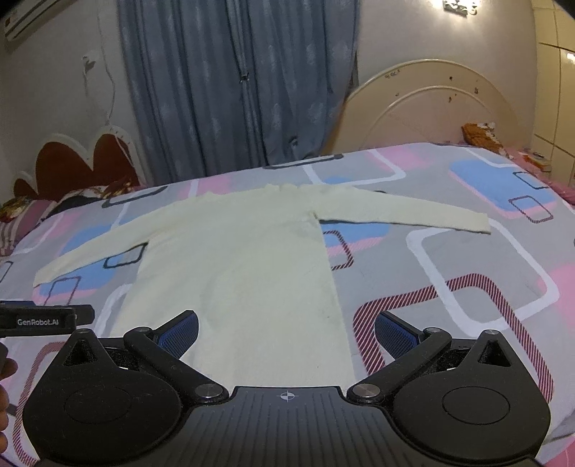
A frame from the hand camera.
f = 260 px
Operator: Would the spot at pixel (336, 290) be farther from the viewpoint than the spot at pixel (461, 77)?
Robot: No
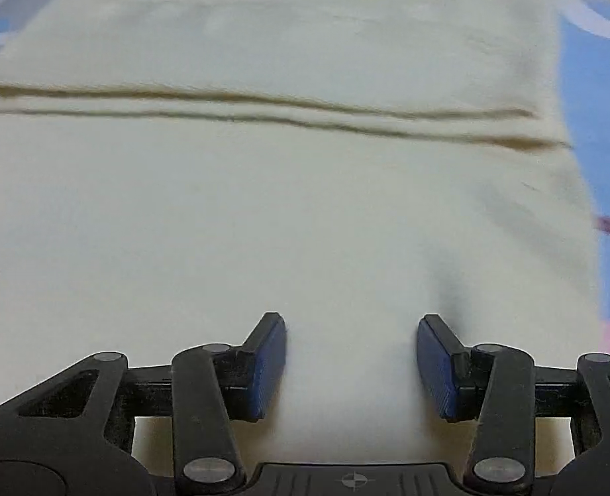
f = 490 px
Operator: Would the spot at pixel (487, 487) be farther from the viewpoint than the spot at pixel (75, 378)?
Robot: No
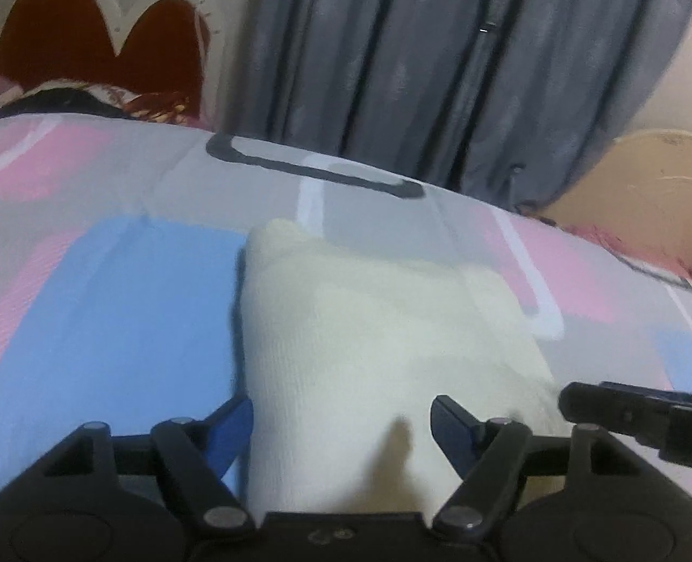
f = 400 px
Operator: Would the spot at pixel (583, 218) be farther from the viewpoint than the spot at pixel (407, 340)?
Robot: Yes
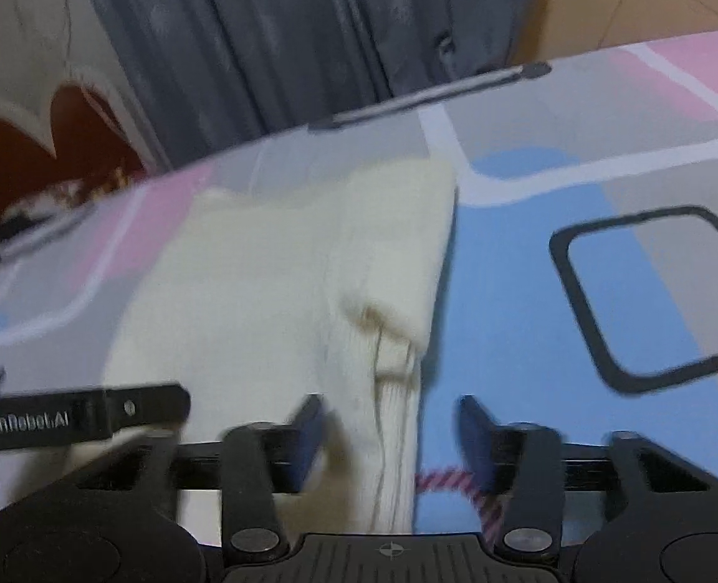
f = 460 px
Operator: Would the spot at pixel (90, 106) be farther from the viewpoint than the spot at pixel (255, 34)?
Robot: Yes
